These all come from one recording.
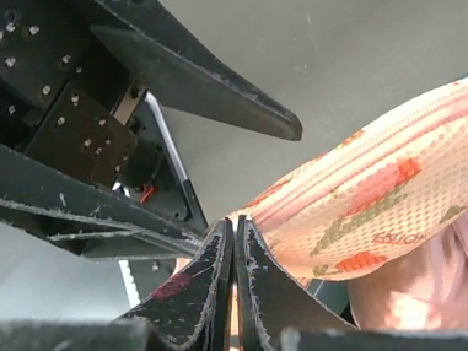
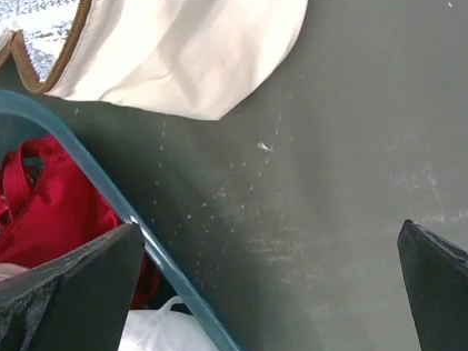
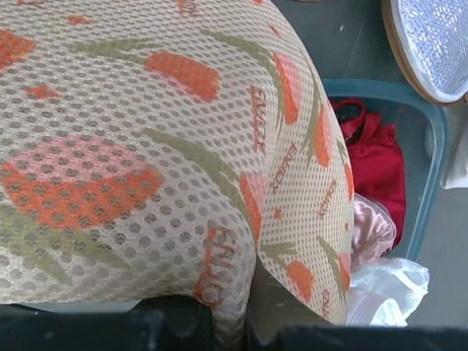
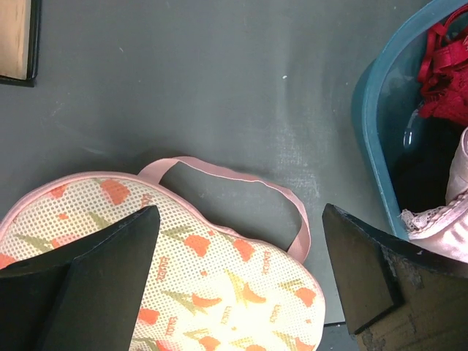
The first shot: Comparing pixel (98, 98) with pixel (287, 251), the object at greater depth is pixel (98, 98).
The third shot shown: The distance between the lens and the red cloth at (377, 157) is 44.6 centimeters.
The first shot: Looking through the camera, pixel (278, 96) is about 53.5 centimeters away.
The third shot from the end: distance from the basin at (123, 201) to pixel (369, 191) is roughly 17.3 centimeters
